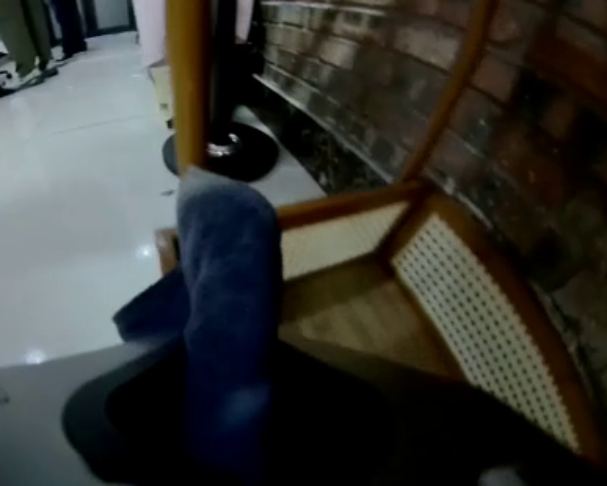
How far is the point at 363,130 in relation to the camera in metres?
0.395

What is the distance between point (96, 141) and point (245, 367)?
76.4 centimetres

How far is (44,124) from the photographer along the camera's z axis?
464 mm

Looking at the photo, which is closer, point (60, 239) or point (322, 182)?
point (60, 239)

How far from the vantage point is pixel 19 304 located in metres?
0.199

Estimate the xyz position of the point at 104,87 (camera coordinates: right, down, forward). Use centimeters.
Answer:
(-89.6, -75.6, 71.2)

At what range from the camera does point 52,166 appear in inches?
14.68

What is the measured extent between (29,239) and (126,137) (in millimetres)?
402

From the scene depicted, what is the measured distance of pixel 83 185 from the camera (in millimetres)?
373

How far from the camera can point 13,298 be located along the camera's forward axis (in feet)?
0.647

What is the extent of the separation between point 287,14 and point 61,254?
2.434 feet

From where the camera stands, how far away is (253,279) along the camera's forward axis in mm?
91

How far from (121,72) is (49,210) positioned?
112.6 cm

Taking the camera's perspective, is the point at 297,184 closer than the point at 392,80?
No

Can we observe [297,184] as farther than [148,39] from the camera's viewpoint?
Yes

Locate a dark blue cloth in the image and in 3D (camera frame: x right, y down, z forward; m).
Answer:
(229, 297), at (-0.027, 0.021, 0.086)

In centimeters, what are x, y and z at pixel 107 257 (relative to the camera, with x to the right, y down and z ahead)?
(-32.2, 3.2, 30.7)

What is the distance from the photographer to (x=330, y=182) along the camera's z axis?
49.3 centimetres
